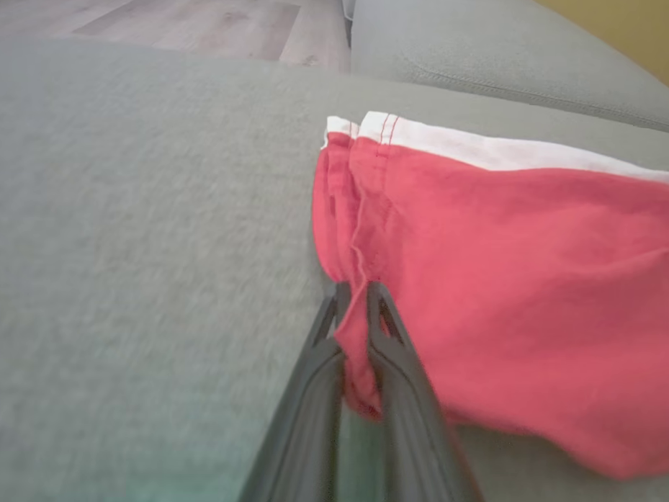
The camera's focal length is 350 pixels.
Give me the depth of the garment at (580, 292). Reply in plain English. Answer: In this image, the depth of the garment at (580, 292) is roughly 117 mm.
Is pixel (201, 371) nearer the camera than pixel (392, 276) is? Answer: Yes.
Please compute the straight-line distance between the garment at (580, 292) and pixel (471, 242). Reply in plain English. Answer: Straight-line distance, the garment at (580, 292) to pixel (471, 242): 43 mm.
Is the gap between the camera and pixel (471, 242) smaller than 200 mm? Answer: Yes.
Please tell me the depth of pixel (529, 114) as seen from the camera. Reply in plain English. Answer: The z-distance from the camera to pixel (529, 114) is 280 mm.
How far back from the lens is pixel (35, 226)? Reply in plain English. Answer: Relative to the camera, pixel (35, 226) sits at a depth of 133 mm.
